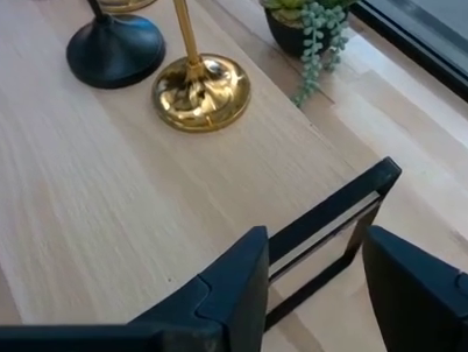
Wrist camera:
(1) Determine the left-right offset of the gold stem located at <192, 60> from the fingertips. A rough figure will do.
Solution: That's 7 cm to the left.
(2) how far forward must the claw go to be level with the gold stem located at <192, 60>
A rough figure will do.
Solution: Around 15 cm to go.
